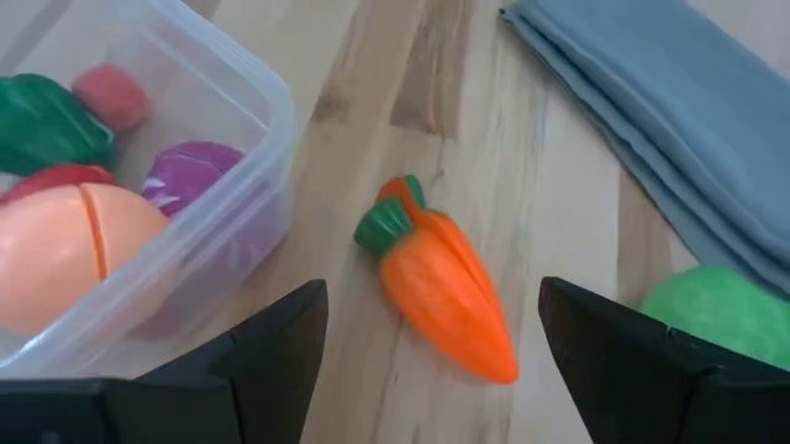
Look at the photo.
> For my lab report, what is the width of the orange carrot located at (440, 297), in centimetres? Digits only.
3.1
> What's the 3D distance the orange carrot located at (440, 297) to the tupperware located at (193, 263), in centimetres? Digits only.
8.8
> The tupperware located at (193, 263) — depth, in centimetres? Digits only.
12.1
> Please tell me how long the orange carrot located at (440, 297) is. I need it in centimetres. Digits only.
8.9
